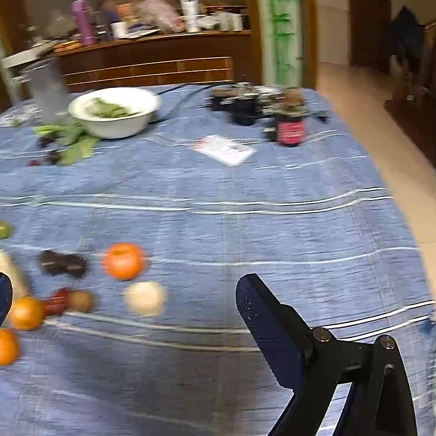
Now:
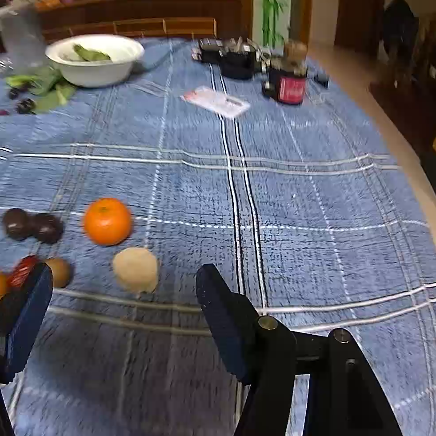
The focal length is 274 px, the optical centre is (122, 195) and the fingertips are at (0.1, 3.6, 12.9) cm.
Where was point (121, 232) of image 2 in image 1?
[134, 269]
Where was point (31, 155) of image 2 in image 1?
[60, 204]
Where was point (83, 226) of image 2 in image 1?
[104, 264]
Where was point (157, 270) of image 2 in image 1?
[161, 299]
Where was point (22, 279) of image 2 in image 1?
[56, 305]
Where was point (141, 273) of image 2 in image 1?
[149, 302]
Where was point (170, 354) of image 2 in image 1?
[172, 363]
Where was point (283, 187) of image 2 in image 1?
[273, 227]
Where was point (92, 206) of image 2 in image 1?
[111, 248]
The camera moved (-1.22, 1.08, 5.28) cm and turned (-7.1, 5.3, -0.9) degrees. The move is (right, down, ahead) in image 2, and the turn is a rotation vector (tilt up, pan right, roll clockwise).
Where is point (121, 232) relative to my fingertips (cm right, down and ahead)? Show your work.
Match in image 1: (134, 269)
Lens distortion: small
Without the rotation = (134, 269) rotated by (7.1, -5.3, 0.9) degrees = (108, 234)
Disparity in x = 108 - 121 = -13 px
Pixels from centre = 108 - 122 = -14 px
Depth = (focal length * move right - pixels from centre * move ahead) / disparity = (274 * (-1.22) - (-14) * 5.28) / (-13) = (-334.28 - (-73.92)) / (-13) = -260.36 / (-13) = 20.0 cm
Right of the camera = (x - centre x) * depth / focal length = (121 - 122) * 20.0 / 274 = -0.1 cm
Down from the camera = (y - centre y) * depth / focal length = (232 - 195) * 20.0 / 274 = 2.7 cm
Offset = (right, down, depth) - fingertips = (-0.1, 2.7, 20.0) - (0.1, 3.6, 12.9) = (-0.2, -0.9, 7.1) cm
Is that point where the fingertips would close? no
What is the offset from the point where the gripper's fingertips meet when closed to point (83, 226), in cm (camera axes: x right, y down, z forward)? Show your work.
Match in image 1: (104, 264)
Lens distortion: small
Without the rotation = (104, 264) rotated by (7.1, -5.3, 0.9) degrees = (78, 229)
Disparity in x = 78 - 83 = -5 px, too small to triangulate
Depth: about 19.7 cm
Right of the camera = (x - centre x) * depth / focal length = (83 - 122) * 19.7 / 274 = -2.8 cm
Down from the camera = (y - centre y) * depth / focal length = (226 - 195) * 19.7 / 274 = 2.2 cm
Offset = (right, down, depth) - fingertips = (-2.8, 2.2, 19.7) - (0.1, 3.6, 12.9) = (-2.9, -1.4, 6.8) cm
Is that point where the fingertips would close? no
